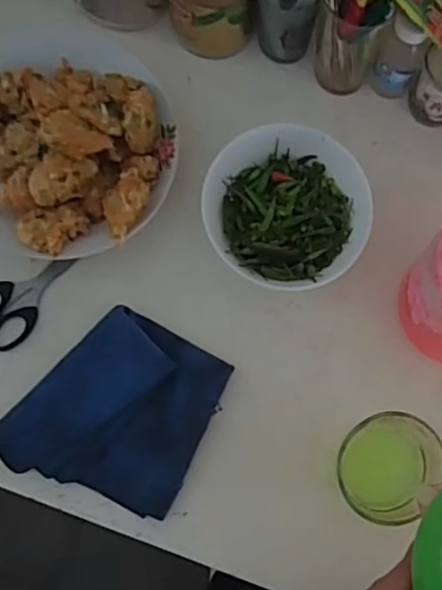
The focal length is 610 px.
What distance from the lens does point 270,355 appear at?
550mm

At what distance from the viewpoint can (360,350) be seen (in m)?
0.55

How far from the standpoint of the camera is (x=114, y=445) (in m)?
0.52

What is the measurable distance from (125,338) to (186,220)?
0.12 meters

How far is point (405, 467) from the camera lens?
1.482ft

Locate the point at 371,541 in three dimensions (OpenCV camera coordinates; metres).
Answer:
(0.130, 0.214, 0.494)

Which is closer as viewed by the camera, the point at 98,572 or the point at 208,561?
the point at 208,561

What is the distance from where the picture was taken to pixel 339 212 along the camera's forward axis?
55.8 centimetres

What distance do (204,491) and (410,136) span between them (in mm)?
394

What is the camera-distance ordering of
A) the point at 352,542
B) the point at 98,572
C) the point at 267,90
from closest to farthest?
the point at 352,542, the point at 267,90, the point at 98,572

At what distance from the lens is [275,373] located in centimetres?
54.6

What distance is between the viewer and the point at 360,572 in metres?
0.49

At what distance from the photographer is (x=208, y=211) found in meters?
0.54

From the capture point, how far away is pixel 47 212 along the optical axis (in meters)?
0.54

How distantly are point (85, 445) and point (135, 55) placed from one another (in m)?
0.36

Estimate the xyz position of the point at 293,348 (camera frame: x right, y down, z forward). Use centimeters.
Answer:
(6.6, 5.0, 55.2)

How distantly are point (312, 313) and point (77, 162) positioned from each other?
0.772ft

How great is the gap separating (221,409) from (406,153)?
30.8cm

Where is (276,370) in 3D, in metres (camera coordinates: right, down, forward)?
(0.051, 0.069, 0.547)

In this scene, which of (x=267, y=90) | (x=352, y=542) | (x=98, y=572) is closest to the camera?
(x=352, y=542)

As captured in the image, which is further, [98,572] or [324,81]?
[98,572]

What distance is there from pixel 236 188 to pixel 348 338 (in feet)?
0.55

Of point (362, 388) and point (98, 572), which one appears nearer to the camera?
point (362, 388)
